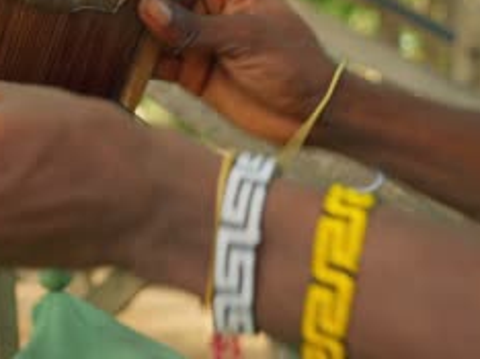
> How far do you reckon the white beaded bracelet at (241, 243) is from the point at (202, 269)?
About 1.7 centimetres apart.
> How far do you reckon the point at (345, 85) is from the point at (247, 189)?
About 31.8 centimetres apart.
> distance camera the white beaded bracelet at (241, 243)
Estimated at 80.0 centimetres.
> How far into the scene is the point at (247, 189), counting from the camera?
Somewhere near 80.6 centimetres.
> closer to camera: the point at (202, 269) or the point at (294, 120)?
It looks like the point at (202, 269) is nearer.
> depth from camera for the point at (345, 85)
111.3 centimetres.
